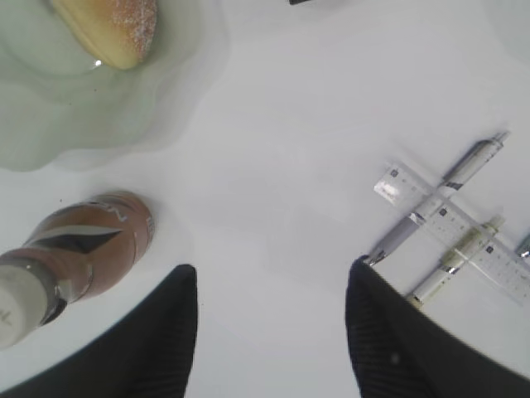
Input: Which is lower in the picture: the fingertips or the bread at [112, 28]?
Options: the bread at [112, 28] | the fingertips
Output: the fingertips
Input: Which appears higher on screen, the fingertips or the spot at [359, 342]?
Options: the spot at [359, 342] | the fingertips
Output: the fingertips
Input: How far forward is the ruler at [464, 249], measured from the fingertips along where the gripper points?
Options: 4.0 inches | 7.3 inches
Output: 7.3 inches
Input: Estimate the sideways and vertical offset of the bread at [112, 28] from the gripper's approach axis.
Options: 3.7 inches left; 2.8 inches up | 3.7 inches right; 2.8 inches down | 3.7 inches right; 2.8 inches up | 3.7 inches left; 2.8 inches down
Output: 3.7 inches left; 2.8 inches up
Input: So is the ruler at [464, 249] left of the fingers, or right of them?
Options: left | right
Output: right
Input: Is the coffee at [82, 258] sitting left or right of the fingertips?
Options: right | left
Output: left
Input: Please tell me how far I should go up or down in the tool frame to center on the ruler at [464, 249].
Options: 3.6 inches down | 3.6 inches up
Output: 3.6 inches down
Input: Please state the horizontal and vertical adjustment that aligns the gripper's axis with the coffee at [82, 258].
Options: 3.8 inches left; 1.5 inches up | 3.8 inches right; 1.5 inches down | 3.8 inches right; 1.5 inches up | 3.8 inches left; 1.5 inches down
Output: 3.8 inches left; 1.5 inches down
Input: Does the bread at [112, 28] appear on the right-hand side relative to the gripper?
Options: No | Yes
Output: No
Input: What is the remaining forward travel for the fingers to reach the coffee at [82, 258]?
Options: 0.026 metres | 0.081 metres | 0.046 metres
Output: 0.081 metres
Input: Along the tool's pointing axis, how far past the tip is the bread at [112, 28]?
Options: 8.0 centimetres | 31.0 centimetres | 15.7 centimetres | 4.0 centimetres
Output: 15.7 centimetres
